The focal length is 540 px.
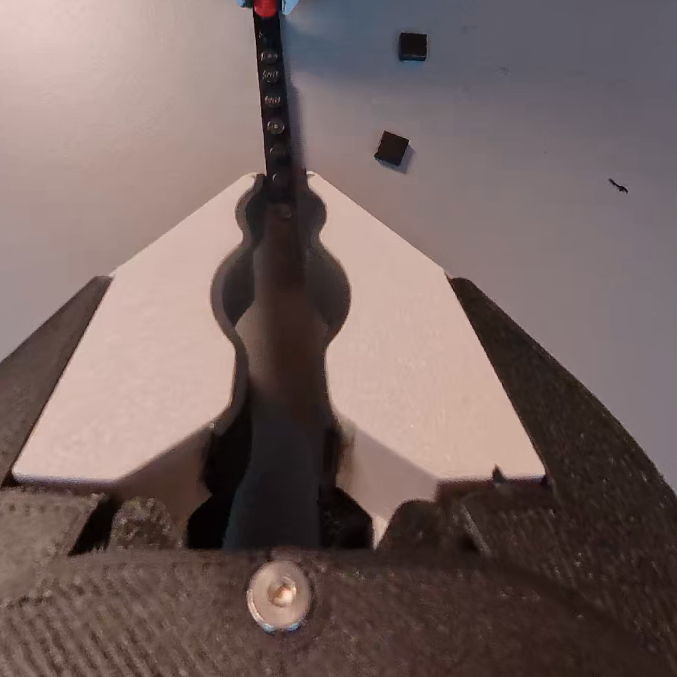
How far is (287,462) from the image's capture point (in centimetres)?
14.8

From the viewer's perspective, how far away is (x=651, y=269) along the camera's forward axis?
0.521 ft

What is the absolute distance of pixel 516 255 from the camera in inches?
6.11

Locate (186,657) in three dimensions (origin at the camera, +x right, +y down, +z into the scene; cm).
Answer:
(-1.3, 2.6, 5.2)

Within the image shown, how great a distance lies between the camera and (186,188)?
14.6cm

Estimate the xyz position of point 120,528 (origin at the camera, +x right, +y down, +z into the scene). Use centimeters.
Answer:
(-2.4, 2.0, 6.2)

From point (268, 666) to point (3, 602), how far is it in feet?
0.082

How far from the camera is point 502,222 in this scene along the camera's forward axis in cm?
15.5

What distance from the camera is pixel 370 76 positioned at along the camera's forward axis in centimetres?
15.2

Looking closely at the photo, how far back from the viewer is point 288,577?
58 mm

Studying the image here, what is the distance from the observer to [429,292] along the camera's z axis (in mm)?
95

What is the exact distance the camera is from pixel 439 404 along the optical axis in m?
0.078

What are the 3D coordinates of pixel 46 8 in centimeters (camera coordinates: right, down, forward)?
(-9.1, -10.3, 14.2)
